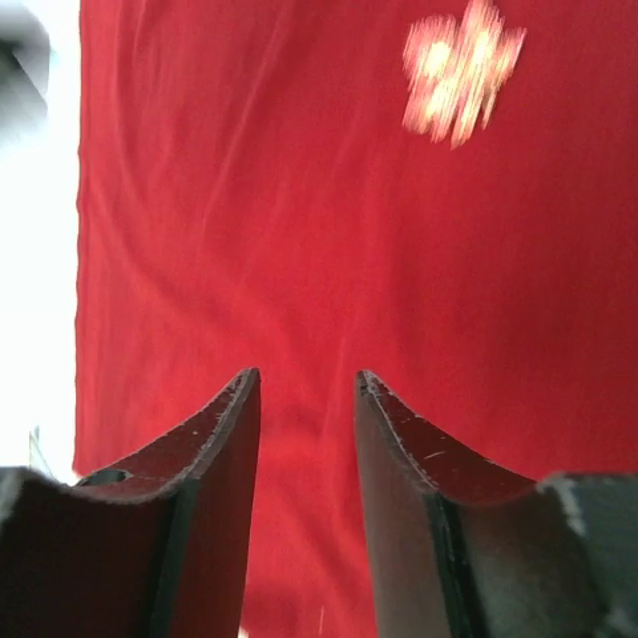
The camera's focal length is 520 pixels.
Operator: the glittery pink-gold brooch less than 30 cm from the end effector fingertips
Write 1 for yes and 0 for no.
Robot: 1
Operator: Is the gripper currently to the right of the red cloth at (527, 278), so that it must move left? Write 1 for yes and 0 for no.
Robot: 0
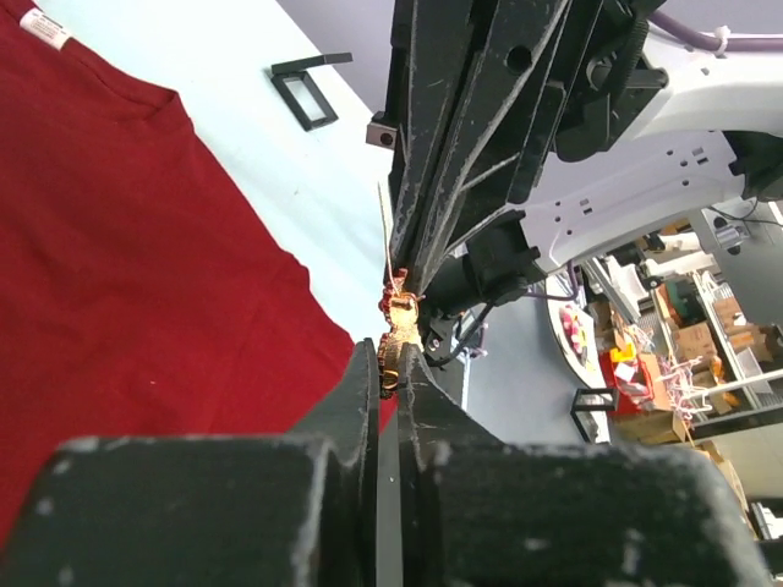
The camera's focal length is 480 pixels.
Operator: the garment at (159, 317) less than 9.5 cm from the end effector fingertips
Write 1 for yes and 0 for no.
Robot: 0
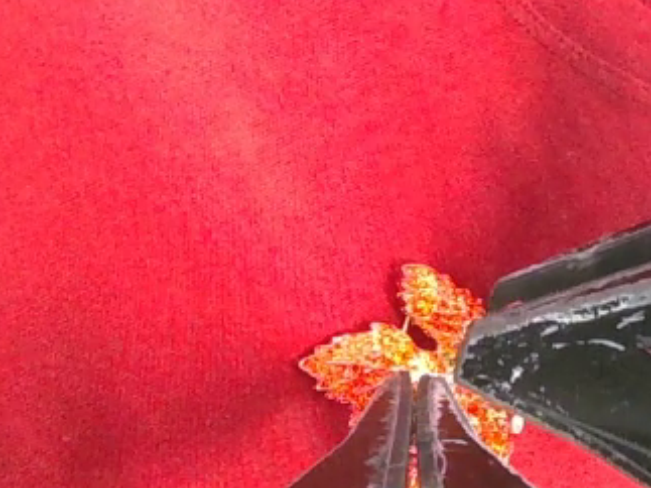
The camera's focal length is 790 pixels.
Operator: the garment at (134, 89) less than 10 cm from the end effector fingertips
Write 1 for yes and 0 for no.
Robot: 1
